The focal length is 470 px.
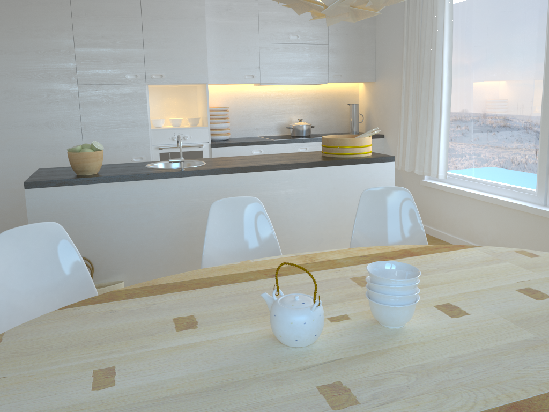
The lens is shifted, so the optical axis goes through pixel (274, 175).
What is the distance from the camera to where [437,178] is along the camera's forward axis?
467 cm

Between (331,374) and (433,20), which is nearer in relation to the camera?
(331,374)

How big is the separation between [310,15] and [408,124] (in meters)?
1.59

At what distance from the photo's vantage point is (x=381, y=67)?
5363 mm

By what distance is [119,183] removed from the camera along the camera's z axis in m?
2.82

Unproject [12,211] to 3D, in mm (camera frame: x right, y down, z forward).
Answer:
(-2369, 316, 4284)

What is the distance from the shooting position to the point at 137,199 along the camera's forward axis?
2.87 m

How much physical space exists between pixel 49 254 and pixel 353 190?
80.5 inches

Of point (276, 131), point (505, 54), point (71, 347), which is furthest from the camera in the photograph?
point (276, 131)

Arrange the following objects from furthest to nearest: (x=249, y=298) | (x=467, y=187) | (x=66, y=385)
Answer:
(x=467, y=187)
(x=249, y=298)
(x=66, y=385)

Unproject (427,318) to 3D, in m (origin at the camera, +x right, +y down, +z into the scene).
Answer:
(0.45, 0.42, 1.39)

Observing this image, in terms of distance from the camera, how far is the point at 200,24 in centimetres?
459

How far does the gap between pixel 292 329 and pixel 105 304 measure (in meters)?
0.68

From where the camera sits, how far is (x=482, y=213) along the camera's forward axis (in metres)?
4.05

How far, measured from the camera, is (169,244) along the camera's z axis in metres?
2.97

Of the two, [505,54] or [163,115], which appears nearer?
[505,54]

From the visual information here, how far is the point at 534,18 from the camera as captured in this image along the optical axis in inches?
139

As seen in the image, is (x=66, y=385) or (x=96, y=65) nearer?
(x=66, y=385)

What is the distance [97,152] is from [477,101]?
3155 mm

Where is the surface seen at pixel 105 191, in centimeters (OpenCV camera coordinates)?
(-100, 9, 280)

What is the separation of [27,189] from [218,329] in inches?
72.0

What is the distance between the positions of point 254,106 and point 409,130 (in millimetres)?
1773

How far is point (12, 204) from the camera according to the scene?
14.0 feet
